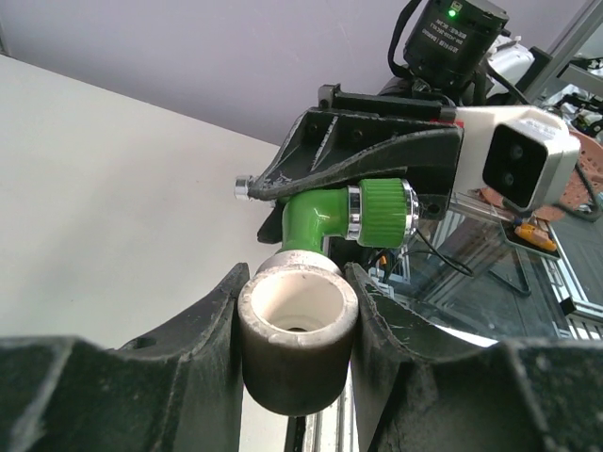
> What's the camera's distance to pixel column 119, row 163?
Approx. 618 mm.
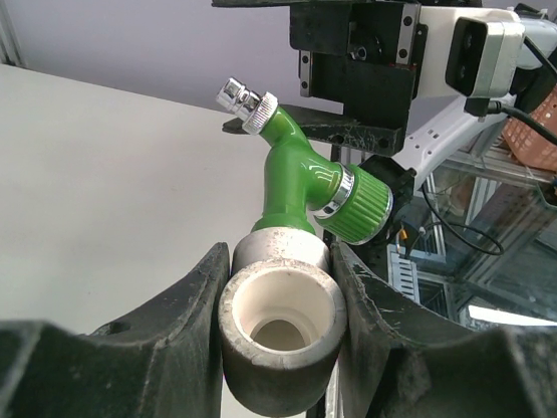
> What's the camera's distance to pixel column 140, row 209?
Approx. 606 mm.
